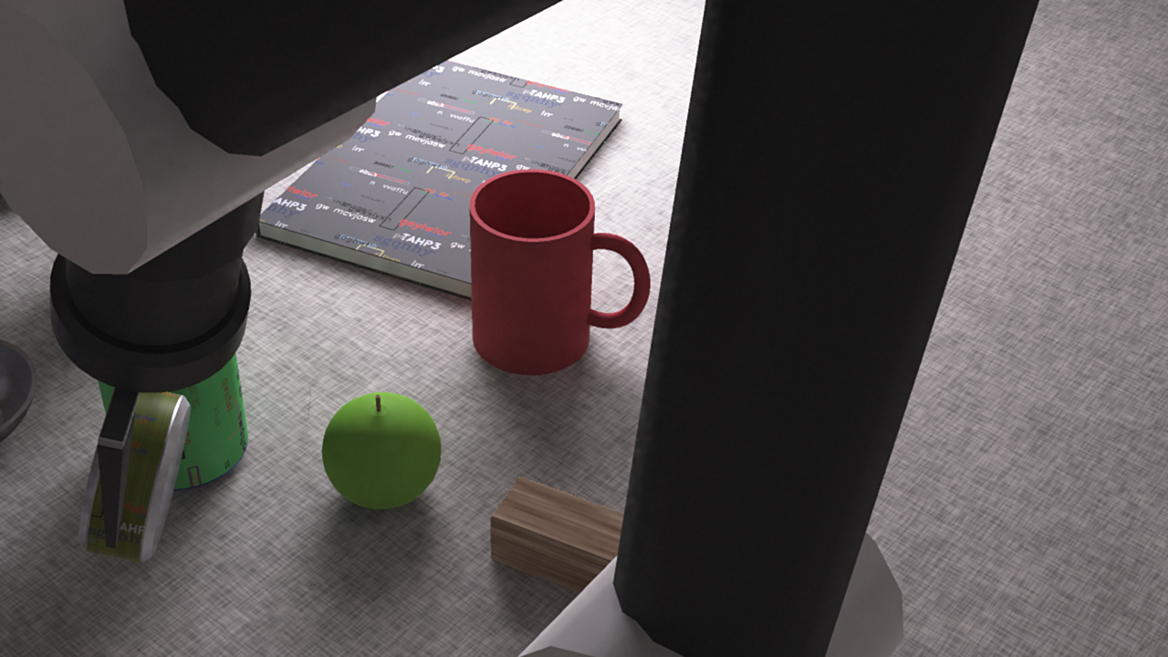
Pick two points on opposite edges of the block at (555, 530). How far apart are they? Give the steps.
Physical size ≈ 4.6 cm
Edges: (539, 577), (569, 494)
Apparent size = sqrt((569 - 539)^2 + (577 - 494)^2) = 88 px
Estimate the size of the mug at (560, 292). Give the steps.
Physical size ≈ 11.9 cm
Edges: (558, 173), (562, 369)
Apparent size = sqrt((562 - 558)^2 + (369 - 173)^2) = 196 px
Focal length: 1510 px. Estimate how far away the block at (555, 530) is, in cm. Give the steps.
Distance = focal length * physical size / apparent size = 1510 * 4.6 / 88 = 78.9 cm
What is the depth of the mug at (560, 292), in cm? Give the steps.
Distance = focal length * physical size / apparent size = 1510 * 11.9 / 196 = 91.7 cm
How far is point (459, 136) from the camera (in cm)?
109.9
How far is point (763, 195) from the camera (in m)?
0.357
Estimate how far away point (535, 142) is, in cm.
109.6
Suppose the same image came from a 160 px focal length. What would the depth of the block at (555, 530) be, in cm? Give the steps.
Distance = focal length * physical size / apparent size = 160 * 4.6 / 88 = 8.4 cm
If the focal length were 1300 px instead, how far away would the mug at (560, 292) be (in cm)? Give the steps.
Distance = focal length * physical size / apparent size = 1300 * 11.9 / 196 = 78.9 cm
